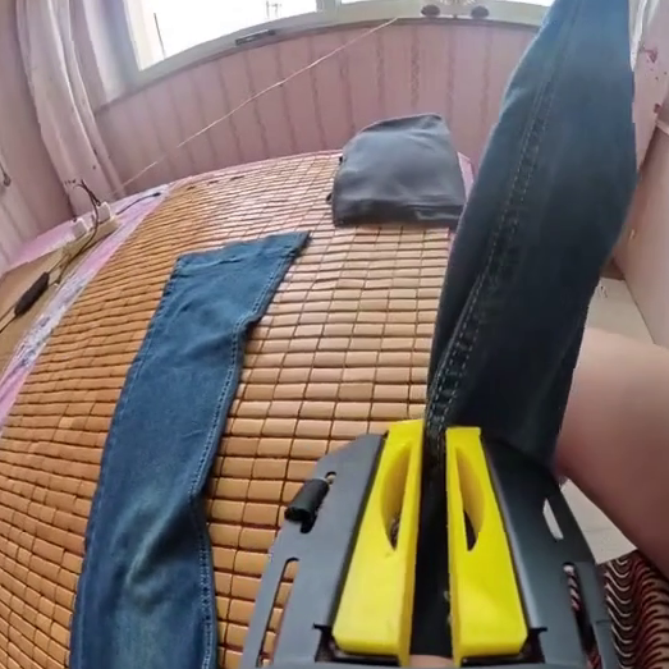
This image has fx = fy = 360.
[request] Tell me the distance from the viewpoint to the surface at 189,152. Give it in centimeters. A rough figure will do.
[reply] 189
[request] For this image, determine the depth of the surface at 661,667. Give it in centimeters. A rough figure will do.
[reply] 15
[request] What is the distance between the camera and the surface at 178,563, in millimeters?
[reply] 379
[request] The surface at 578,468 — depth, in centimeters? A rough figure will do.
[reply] 33
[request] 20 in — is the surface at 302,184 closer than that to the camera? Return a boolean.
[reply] False
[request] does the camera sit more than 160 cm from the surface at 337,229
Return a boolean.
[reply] False
